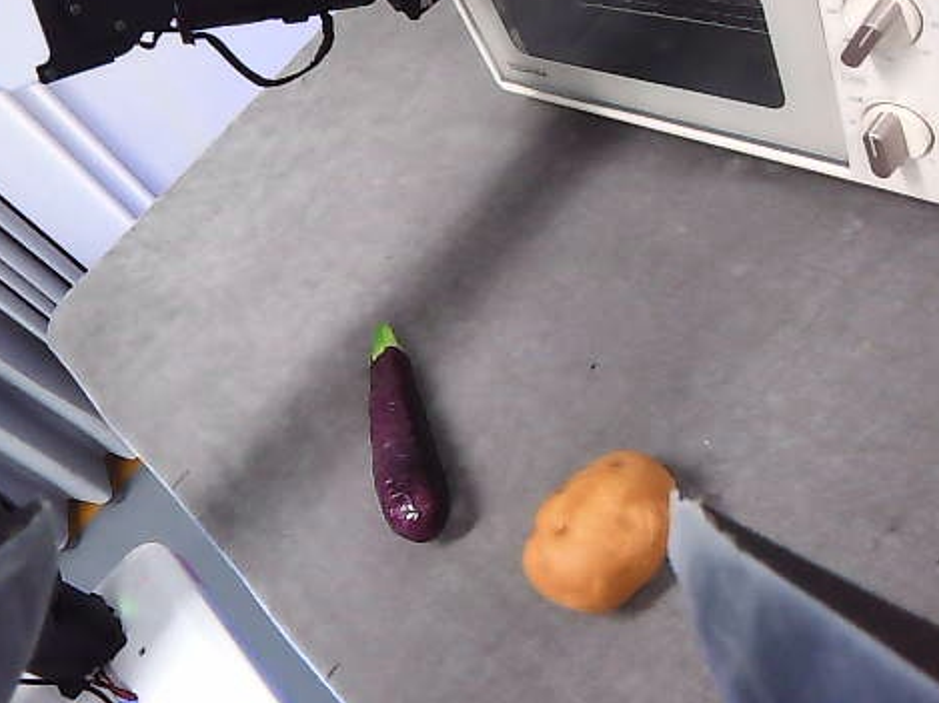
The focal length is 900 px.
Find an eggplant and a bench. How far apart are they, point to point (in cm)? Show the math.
Eggplant: pixel (403, 439), depth ≈ 57.3 cm
Bench: pixel (723, 333), depth ≈ 53.8 cm
Offset in the image plane ≈ 20.1 cm
Depth offset = 57.3 - 53.8 = 3.5 cm
Total distance = √(offset in the image plane² + depth offset²) = √(20.1² + 3.5²) = 20.4 cm
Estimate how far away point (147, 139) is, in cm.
157.6
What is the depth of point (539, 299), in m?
0.622
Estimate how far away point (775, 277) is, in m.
0.542
